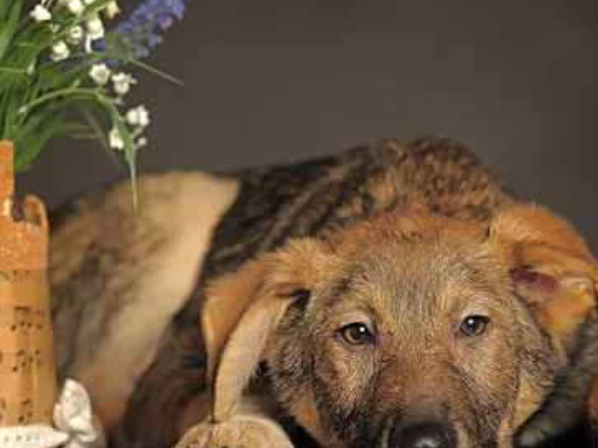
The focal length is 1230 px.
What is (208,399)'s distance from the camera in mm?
3474

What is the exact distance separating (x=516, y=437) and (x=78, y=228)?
6.90ft

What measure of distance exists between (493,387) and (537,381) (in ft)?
0.77

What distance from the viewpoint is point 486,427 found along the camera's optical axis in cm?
289

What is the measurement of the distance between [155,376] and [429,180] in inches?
42.8

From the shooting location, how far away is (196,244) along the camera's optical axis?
446cm

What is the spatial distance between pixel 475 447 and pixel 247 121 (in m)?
3.36

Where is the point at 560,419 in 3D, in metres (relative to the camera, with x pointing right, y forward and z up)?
(0.73, 3.42, -0.54)

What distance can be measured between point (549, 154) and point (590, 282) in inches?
106

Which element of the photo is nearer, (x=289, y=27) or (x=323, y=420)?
(x=323, y=420)

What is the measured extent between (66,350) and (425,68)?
2339 millimetres

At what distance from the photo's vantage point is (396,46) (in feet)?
19.4

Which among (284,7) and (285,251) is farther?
(284,7)

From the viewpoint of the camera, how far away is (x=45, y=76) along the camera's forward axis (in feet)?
11.5

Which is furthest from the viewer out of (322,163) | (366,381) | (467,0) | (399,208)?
(467,0)

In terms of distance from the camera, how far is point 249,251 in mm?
4208

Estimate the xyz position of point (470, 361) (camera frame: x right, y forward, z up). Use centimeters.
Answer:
(41, 293, -33)

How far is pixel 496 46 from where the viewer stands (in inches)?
230

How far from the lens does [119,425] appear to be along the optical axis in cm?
418

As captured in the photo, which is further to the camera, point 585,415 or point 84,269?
point 84,269

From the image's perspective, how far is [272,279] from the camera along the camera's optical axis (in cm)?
317

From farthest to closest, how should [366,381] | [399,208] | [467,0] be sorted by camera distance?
1. [467,0]
2. [399,208]
3. [366,381]

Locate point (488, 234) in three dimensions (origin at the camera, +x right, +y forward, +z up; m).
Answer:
(0.49, 3.19, -0.03)
